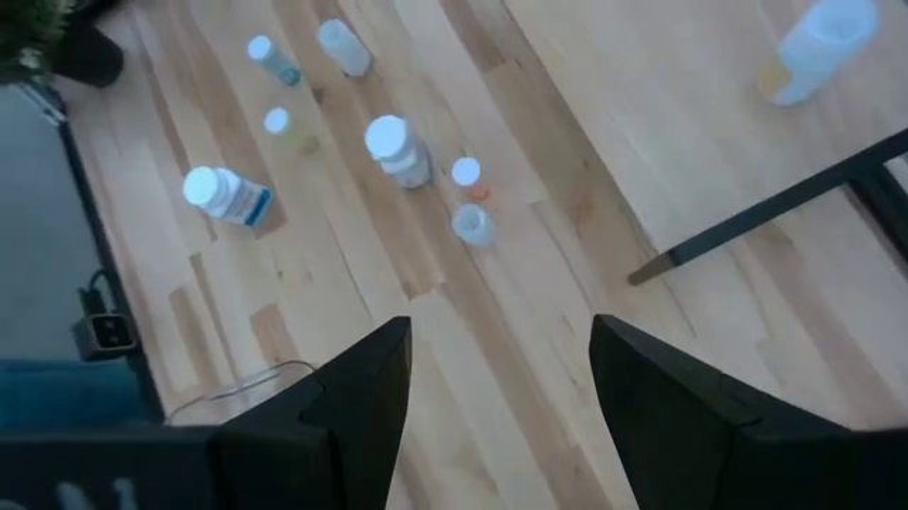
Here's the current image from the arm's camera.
Query: To move the small pale translucent bottle located at (833, 30) away from the middle of the image, do I slide it left or right?
A) left
B) right
Result: B)
Query: Which of the white bottle located at (234, 199) or the small pale translucent bottle located at (833, 30) would a wiper moving downward from the image's top border reach sooner?
A) the white bottle
B) the small pale translucent bottle
Result: B)
Query: Suppose two grippers wait at opposite side edges of the image. Which one, right or left, has the shorter reach to the small pale translucent bottle located at (833, 30)?
A) right
B) left
Result: A)
Query: In a depth image where larger numbers mean farther from the camera, which would have the larger value, the white bottle located at (234, 199) or the small pale translucent bottle located at (833, 30)?
A) the small pale translucent bottle
B) the white bottle
Result: B)
Query: If the gripper visits the white bottle located at (234, 199) and then comes home, is the outward part of the trip rightward as seen from the wrist camera?
A) yes
B) no
Result: B)
Query: If this photo were converted to a disparity image with closer points shown lighter, which would be lighter, the white bottle located at (234, 199) or the small pale translucent bottle located at (833, 30)?
A) the small pale translucent bottle
B) the white bottle
Result: A)
